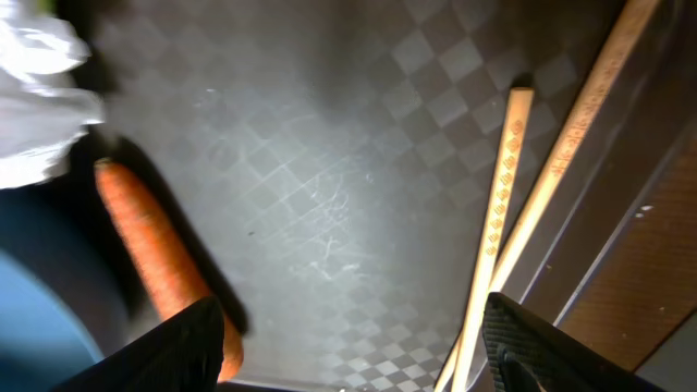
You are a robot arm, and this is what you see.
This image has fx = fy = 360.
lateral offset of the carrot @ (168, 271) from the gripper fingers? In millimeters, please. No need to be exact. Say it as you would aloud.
left by eighty-three millimetres
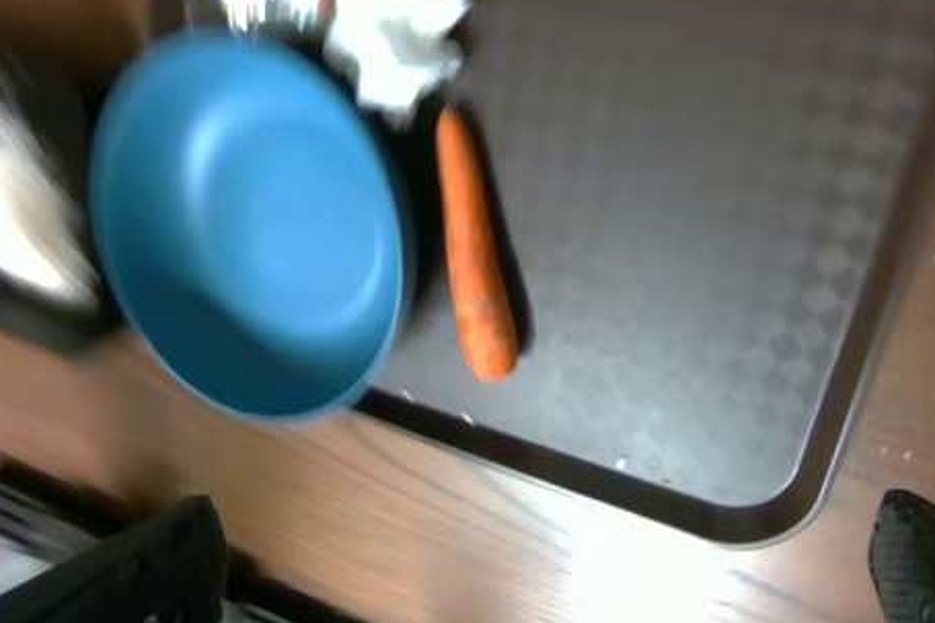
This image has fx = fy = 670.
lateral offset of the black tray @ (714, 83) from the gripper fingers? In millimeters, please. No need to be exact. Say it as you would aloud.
right by seventy-seven millimetres
